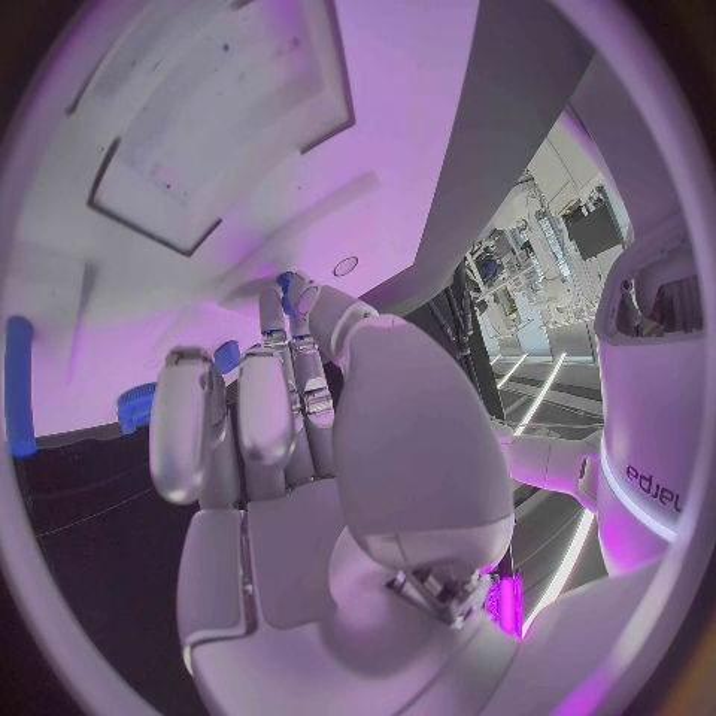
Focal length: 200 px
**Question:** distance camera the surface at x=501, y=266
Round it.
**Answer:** Approximately 2.43 m.

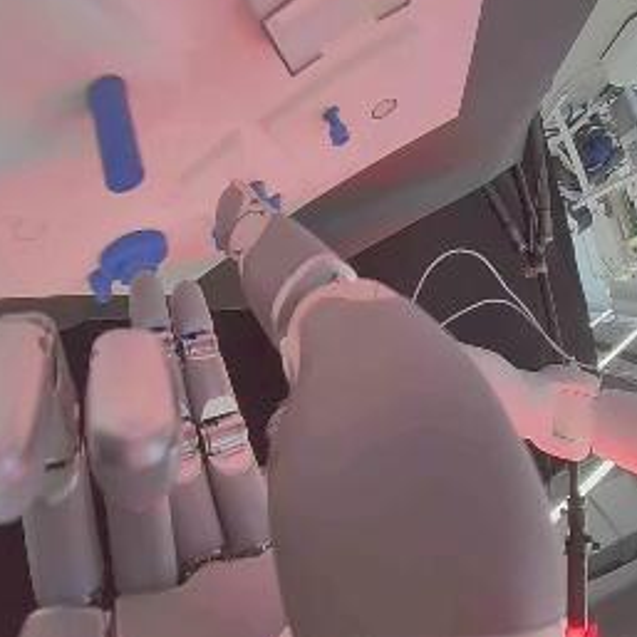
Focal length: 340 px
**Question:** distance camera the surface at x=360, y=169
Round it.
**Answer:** Approximately 0.34 m.

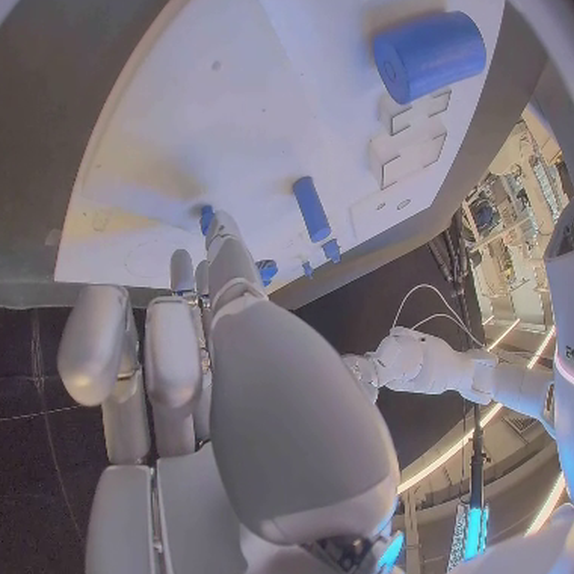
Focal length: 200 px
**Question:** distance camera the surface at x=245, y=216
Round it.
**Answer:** Approximately 0.18 m.

